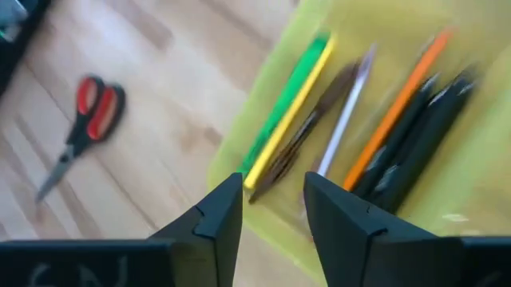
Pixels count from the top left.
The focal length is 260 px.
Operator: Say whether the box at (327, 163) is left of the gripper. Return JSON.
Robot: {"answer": false}
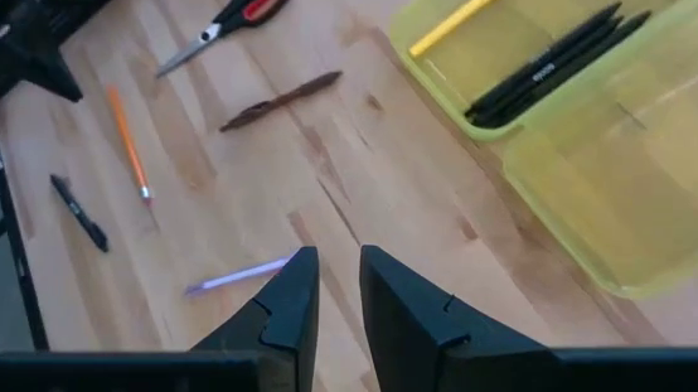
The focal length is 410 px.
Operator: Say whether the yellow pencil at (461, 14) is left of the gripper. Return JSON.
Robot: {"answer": false}
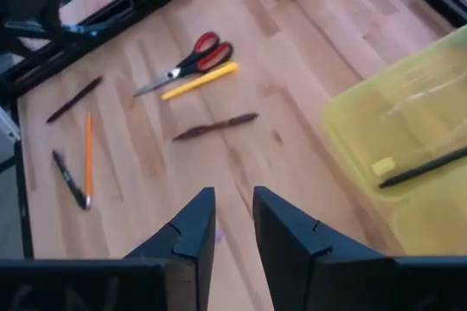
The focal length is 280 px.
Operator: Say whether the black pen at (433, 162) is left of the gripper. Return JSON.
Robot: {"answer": false}
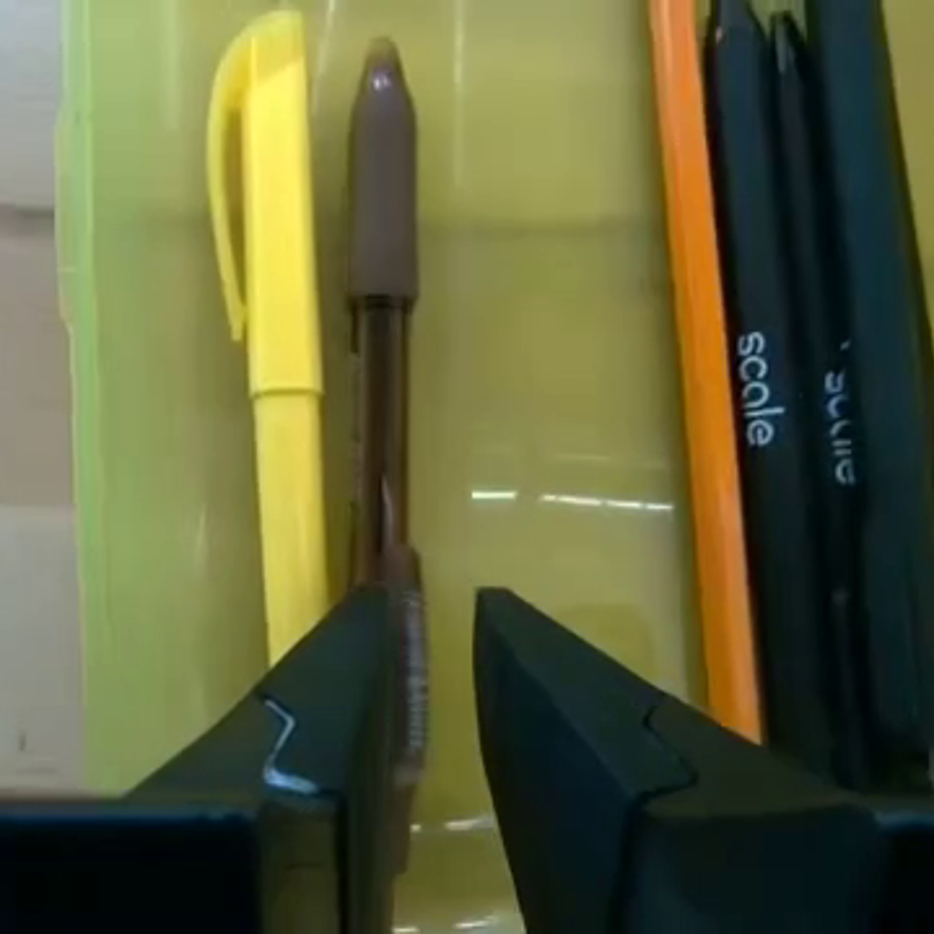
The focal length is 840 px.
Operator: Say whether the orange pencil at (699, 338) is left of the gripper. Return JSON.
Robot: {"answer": false}
